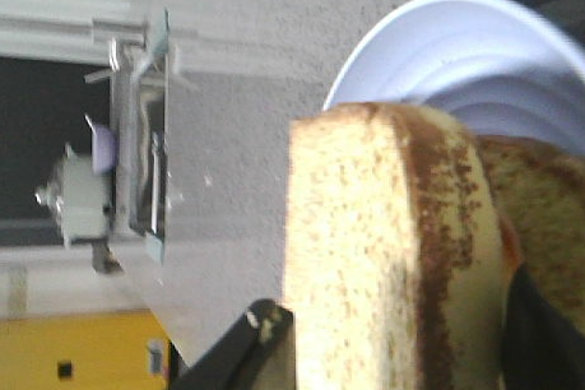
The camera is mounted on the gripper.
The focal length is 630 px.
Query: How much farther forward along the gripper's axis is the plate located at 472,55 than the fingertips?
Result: About 10.3 centimeters along the axis.
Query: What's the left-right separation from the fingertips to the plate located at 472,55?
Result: 2.5 centimeters right to line up with the plate located at 472,55.
